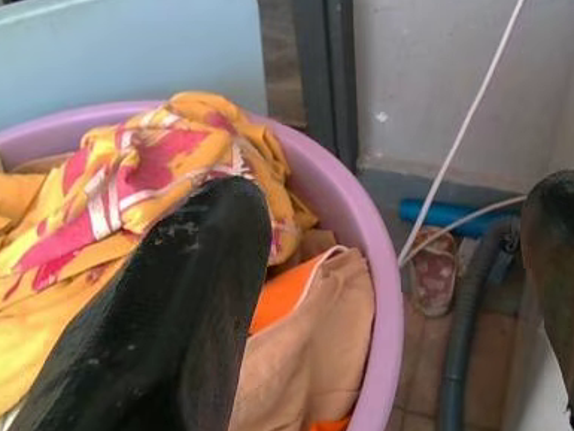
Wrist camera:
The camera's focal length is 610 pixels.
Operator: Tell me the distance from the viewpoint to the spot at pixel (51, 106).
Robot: About 462 millimeters
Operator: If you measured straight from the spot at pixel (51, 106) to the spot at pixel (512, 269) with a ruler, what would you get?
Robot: About 770 millimeters
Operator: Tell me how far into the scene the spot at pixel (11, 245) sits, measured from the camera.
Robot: About 315 millimeters
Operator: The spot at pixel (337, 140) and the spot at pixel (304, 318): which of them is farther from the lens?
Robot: The spot at pixel (337, 140)
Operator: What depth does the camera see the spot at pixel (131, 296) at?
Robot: About 70 millimeters
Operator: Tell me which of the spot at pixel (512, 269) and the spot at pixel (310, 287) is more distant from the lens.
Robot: The spot at pixel (512, 269)
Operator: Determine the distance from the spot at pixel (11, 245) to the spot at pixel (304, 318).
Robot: About 150 millimeters
